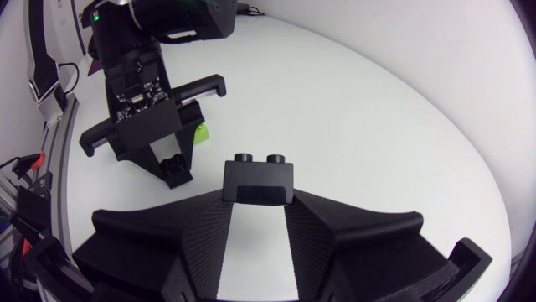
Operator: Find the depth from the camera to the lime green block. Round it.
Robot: It's roughly 25 cm from the lens.
